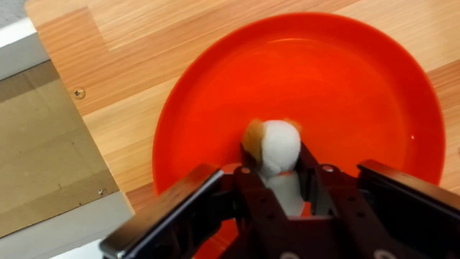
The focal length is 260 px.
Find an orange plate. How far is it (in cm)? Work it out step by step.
Location: (323, 82)
Edges: (163, 105), (436, 96)
Apparent span = √((436 - 163)² + (105 - 96)²) = 273 px
Real span ≈ 16.8 cm
Depth = focal length · real span / apparent span = 260 · 16.8 / 273 = 16.0 cm
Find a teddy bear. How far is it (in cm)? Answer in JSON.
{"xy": [281, 144], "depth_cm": 14.7}
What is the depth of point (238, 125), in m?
0.19
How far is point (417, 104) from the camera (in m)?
0.17
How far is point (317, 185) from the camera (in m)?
0.12
